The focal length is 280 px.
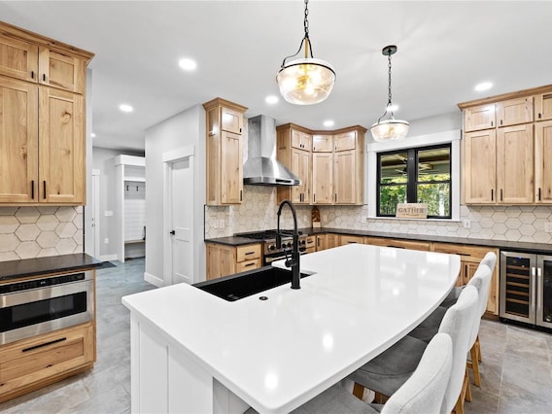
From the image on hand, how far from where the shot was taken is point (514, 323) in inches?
131

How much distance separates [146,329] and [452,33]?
296cm

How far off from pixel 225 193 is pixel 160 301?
2.42 metres

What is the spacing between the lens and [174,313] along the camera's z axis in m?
1.25

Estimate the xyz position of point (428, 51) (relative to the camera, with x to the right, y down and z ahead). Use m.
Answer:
(1.35, -1.39, 2.52)

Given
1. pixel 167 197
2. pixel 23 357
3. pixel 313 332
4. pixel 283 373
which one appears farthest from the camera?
pixel 167 197

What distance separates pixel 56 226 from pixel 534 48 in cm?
452

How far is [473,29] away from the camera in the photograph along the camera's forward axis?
223cm

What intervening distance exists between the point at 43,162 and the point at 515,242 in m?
5.24

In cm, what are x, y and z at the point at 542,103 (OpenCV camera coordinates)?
(311, -121, 334)

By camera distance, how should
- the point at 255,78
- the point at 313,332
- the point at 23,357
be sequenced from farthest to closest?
the point at 255,78, the point at 23,357, the point at 313,332

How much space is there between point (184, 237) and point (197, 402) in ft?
11.0

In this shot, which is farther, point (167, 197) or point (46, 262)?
point (167, 197)

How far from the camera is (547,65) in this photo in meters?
2.81

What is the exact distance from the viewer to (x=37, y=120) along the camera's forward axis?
7.30ft

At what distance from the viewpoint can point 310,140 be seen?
5.19m

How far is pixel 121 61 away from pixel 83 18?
614 millimetres

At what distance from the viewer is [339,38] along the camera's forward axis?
233cm

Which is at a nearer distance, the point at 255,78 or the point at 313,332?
the point at 313,332

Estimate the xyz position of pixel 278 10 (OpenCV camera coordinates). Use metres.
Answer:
(0.02, -1.39, 1.98)

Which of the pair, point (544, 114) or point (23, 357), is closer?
point (23, 357)

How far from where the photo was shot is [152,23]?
2.13 m

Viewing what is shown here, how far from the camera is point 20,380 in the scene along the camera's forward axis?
6.52 ft
